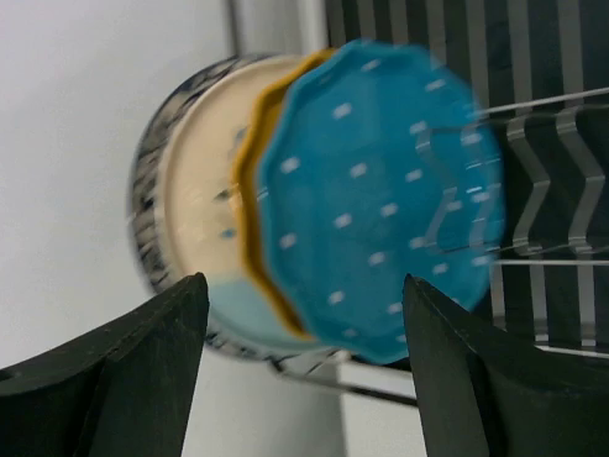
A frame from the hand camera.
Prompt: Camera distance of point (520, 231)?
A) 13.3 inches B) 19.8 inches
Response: A

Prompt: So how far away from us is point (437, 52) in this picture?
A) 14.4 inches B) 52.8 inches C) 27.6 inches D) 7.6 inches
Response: A

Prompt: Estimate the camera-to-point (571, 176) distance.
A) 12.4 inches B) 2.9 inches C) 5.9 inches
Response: A

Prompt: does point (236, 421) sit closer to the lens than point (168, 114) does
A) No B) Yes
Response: A

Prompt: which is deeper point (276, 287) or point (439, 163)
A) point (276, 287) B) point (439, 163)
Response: B

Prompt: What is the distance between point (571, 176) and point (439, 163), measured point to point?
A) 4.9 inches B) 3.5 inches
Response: B

